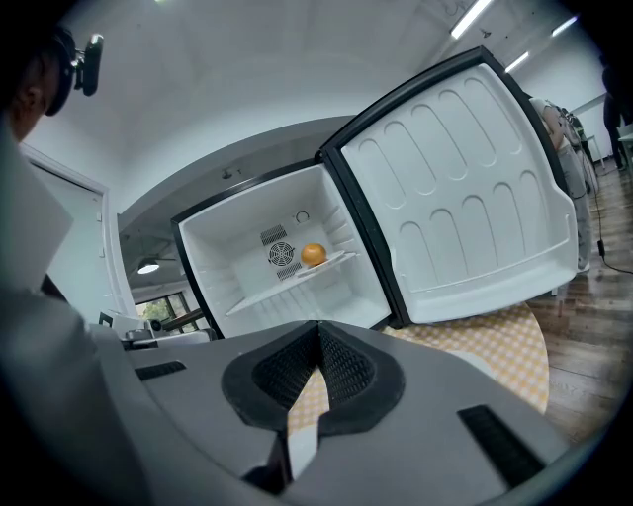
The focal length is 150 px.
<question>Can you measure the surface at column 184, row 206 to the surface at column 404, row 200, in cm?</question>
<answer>329.9</answer>
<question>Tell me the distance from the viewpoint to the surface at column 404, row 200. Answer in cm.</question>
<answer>24.4</answer>
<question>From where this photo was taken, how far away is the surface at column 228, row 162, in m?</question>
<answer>1.212</answer>
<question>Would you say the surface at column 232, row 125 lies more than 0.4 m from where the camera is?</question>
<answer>yes</answer>
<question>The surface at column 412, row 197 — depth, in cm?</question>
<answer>23.3</answer>
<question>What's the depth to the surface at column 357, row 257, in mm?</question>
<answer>383</answer>
